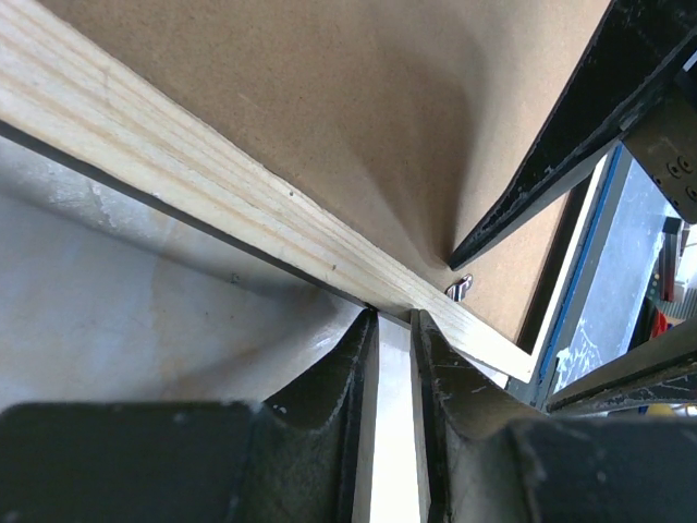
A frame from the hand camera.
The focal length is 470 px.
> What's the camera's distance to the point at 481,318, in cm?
approx. 22.2 centimeters
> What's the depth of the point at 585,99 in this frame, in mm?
approx. 116 millimeters
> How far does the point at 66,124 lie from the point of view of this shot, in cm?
approx. 6.6 centimeters
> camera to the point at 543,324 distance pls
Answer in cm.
approx. 27.3 centimeters
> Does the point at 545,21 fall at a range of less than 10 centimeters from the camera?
no
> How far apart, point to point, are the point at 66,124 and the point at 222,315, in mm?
approx. 62 millimeters
